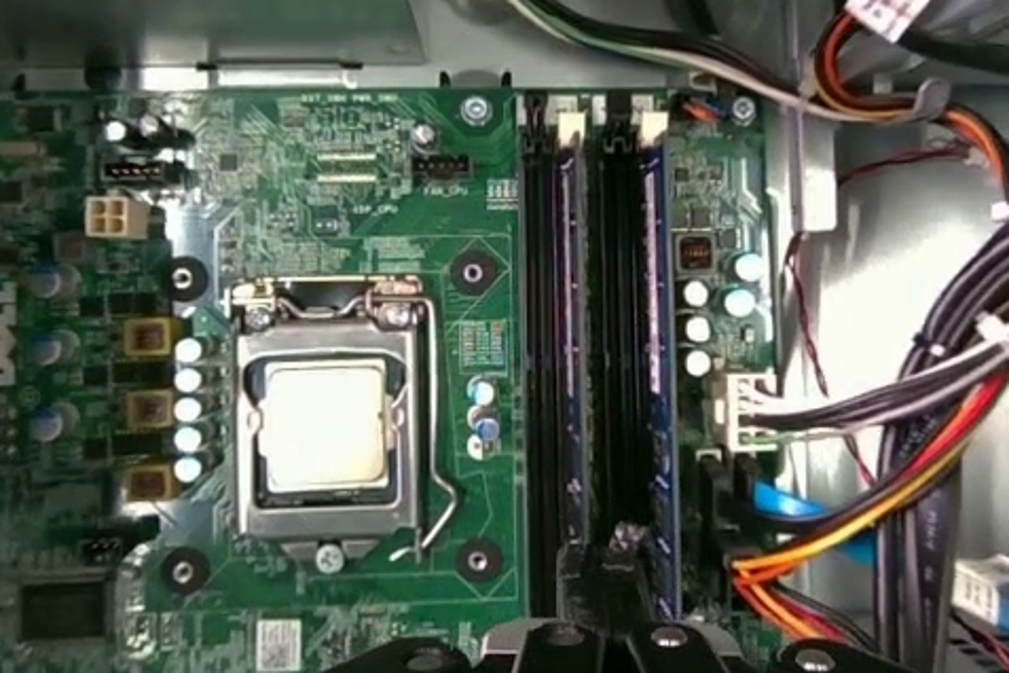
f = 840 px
Q: the CPU socket, width
Round it.
A: About 5 centimeters.
